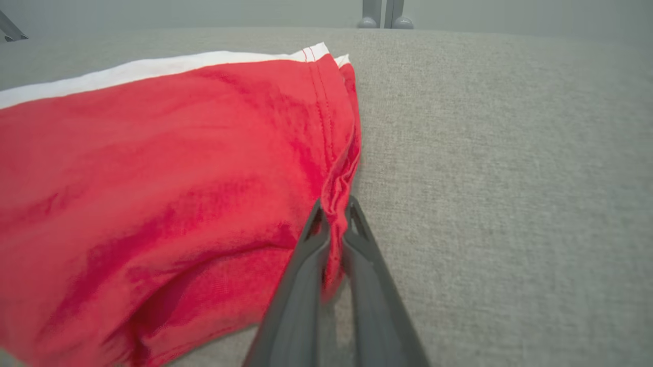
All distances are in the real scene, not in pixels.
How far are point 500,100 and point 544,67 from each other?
0.060 metres

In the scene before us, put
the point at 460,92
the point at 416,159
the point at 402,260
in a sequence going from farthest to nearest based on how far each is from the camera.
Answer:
the point at 460,92
the point at 416,159
the point at 402,260

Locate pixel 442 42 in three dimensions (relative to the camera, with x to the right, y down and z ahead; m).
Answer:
(0.095, -0.115, 0.203)

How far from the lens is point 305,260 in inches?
2.86

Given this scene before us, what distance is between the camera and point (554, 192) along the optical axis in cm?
11.6

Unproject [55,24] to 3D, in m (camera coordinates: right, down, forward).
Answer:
(-0.725, -0.426, 0.622)

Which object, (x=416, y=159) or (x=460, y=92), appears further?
(x=460, y=92)

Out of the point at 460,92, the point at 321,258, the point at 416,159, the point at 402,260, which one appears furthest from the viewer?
the point at 460,92

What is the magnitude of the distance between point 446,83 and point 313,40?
0.119 meters

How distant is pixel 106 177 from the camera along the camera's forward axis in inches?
4.74

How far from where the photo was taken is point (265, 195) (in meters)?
0.111

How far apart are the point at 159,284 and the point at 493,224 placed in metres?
0.139

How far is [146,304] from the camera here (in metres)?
0.094

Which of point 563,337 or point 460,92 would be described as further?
point 460,92

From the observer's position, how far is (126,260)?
97mm

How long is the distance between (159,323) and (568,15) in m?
0.679

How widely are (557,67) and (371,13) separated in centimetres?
41.0

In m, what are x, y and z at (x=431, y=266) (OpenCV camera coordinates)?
(0.042, 0.034, 0.102)

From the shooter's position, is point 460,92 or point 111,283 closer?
point 111,283

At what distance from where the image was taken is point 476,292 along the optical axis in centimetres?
9.6

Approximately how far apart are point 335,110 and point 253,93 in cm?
5.3

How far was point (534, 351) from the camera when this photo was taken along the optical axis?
0.276 feet

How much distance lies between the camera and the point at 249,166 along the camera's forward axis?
0.119m
